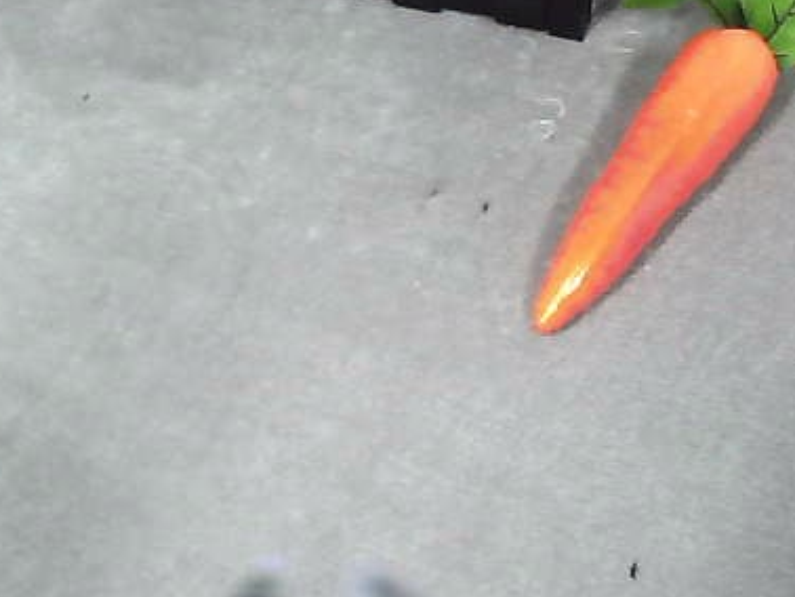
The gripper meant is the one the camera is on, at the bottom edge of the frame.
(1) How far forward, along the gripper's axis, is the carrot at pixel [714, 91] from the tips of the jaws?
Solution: Approx. 26.9 centimeters
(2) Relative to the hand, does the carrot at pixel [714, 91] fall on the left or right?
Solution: Right
